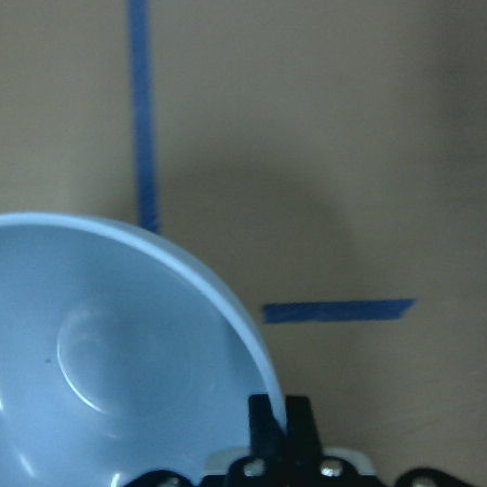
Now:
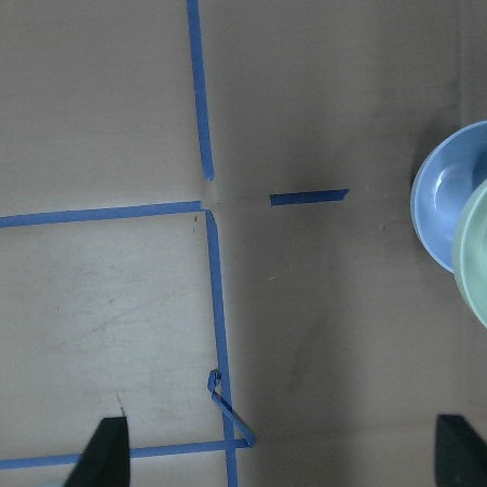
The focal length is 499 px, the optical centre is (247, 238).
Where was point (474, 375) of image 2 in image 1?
out of view
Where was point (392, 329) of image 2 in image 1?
out of view
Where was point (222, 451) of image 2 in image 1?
out of view
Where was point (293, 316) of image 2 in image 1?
out of view
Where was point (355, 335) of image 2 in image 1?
out of view
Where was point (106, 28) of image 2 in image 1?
out of view
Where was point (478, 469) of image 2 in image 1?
on the gripper
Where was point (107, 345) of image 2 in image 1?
out of view
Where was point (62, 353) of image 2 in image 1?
out of view
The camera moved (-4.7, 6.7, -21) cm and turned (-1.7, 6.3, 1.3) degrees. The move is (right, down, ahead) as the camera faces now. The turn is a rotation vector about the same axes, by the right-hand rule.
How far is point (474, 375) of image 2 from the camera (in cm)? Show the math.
In image 1: out of view, so can't triangulate
Estimated depth ≈ 49.5 cm
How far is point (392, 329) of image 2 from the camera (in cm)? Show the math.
In image 1: out of view, so can't triangulate
Estimated depth ≈ 48.5 cm
